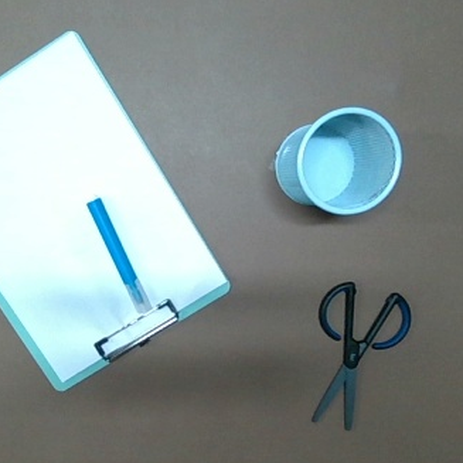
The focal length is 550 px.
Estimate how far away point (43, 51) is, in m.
0.548
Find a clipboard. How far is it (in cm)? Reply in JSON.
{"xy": [10, 169], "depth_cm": 56.5}
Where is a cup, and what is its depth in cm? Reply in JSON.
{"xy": [340, 162], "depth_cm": 55.3}
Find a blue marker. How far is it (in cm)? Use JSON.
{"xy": [116, 251], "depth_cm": 56.0}
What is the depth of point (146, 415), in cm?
60.6
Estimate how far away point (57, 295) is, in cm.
58.4
